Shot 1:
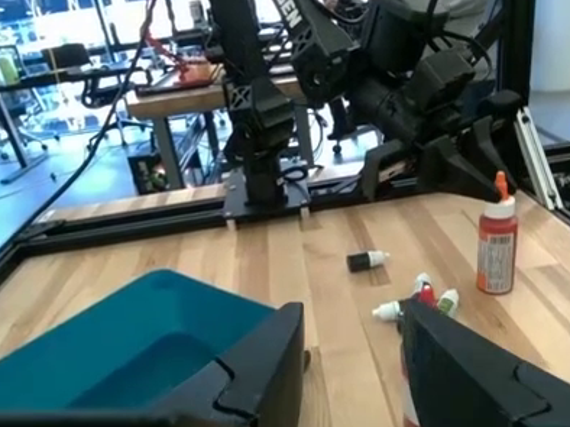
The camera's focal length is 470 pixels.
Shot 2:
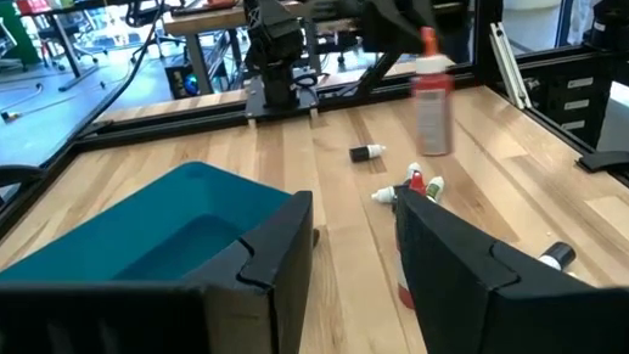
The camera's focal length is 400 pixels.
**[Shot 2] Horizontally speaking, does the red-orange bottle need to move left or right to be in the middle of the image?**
Left

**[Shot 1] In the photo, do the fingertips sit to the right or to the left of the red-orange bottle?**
Left

